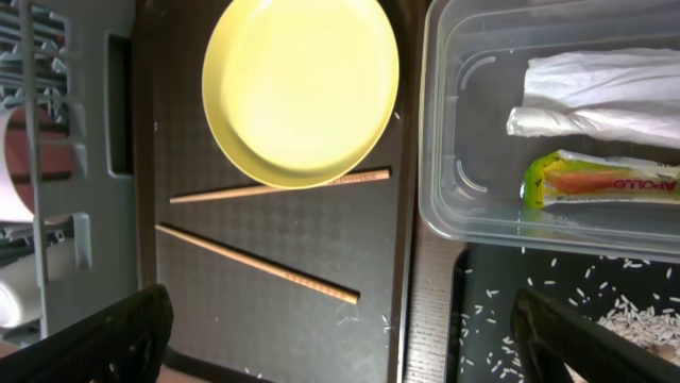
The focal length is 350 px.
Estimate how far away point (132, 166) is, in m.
0.39
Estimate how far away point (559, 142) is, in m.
0.24
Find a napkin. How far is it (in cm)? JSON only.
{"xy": [606, 97], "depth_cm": 22.3}
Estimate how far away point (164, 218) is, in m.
0.38
